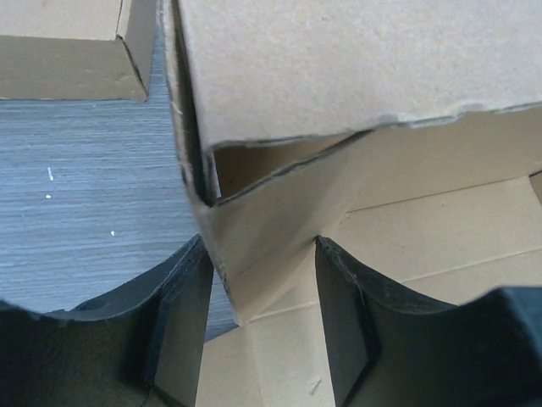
The along-axis distance from the fingertips to the box @ (x=66, y=48) works out to 13.8 cm.
The side-to-side move that centers the gripper on the box @ (x=66, y=48) is 13.1 cm to the left.
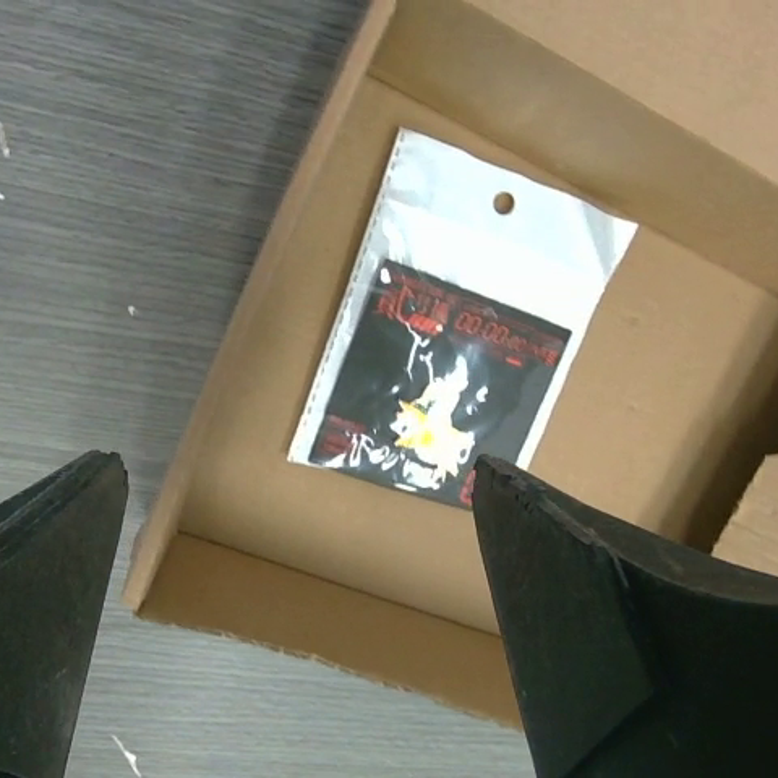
The along-axis distance from the fingertips to the box @ (x=673, y=117) works out to 7.7 cm.
The side-to-side move that centers the gripper on the box @ (x=673, y=117) is 9.8 cm to the right.
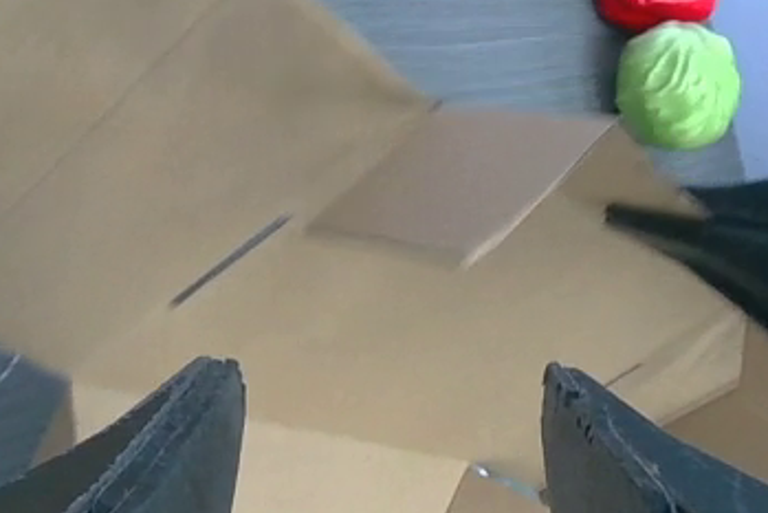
The along-axis distance from the fingertips to the box @ (x=106, y=146) works out to 9.4 cm.
The side-to-side move that centers the gripper on the box @ (x=106, y=146) is 7.7 cm to the left.
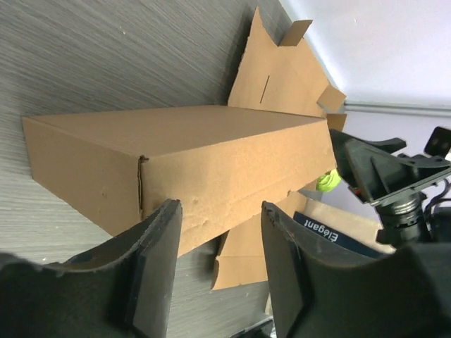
The along-axis distance from the fingertips to the cardboard @ (x=113, y=163) works out to 2.5 cm.
The side-to-side move that centers the gripper on the cardboard @ (x=113, y=163) is 6.2 cm to the left.
